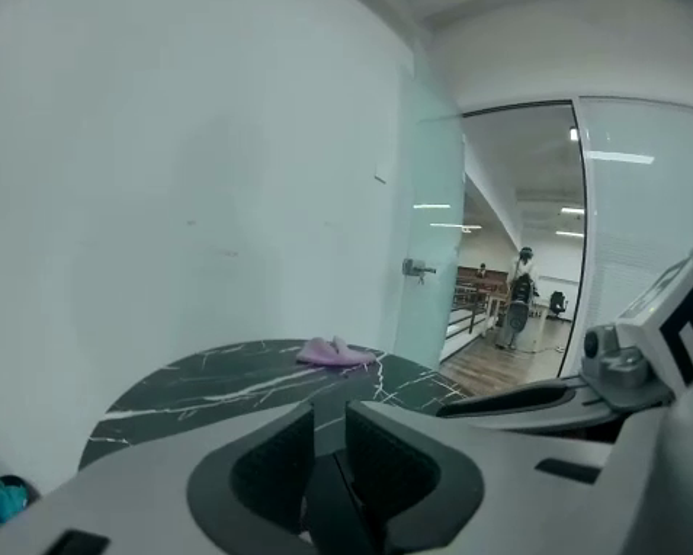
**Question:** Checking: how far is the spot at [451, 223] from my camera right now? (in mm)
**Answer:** 1546 mm.

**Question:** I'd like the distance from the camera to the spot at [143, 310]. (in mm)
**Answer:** 444 mm.

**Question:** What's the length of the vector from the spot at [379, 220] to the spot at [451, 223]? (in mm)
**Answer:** 778 mm.

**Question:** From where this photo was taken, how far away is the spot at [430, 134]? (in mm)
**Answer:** 1287 mm.

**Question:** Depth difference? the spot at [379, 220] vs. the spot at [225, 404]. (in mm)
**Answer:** 731 mm.

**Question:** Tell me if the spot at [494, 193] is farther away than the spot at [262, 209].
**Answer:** Yes.

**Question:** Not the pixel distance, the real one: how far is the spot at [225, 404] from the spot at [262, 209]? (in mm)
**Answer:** 571 mm.

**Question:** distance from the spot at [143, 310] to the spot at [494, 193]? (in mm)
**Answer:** 3870 mm.

